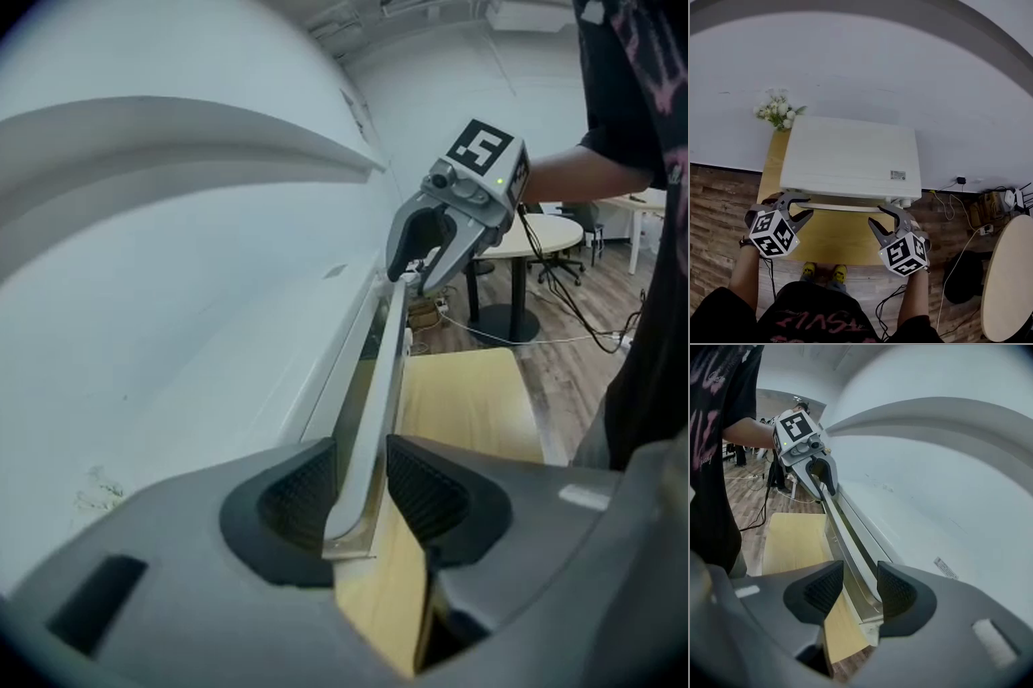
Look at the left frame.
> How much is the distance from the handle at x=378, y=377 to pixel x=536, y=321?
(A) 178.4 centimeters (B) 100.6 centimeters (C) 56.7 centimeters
A
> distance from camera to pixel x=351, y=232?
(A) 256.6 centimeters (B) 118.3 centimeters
B
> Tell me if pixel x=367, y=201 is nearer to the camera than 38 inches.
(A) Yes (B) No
B
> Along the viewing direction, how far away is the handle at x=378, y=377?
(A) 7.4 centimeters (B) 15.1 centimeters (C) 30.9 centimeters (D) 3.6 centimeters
B
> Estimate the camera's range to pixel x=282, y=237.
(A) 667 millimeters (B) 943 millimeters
A
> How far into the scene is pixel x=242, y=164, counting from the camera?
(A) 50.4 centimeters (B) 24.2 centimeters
A
